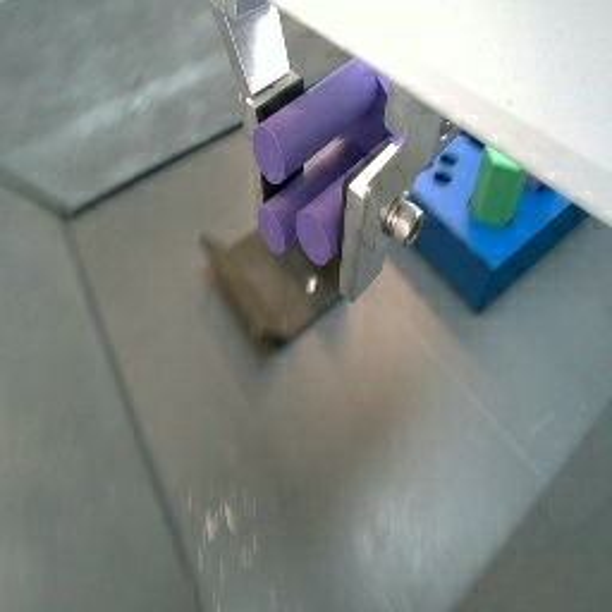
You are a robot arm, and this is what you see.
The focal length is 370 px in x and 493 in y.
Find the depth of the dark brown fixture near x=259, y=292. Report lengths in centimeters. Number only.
38
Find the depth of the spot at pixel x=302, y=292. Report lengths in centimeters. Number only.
38
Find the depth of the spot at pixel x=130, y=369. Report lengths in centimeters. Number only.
36
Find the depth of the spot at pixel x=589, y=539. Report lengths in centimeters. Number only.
23
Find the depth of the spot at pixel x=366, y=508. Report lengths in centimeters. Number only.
28
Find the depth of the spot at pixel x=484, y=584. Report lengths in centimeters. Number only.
24
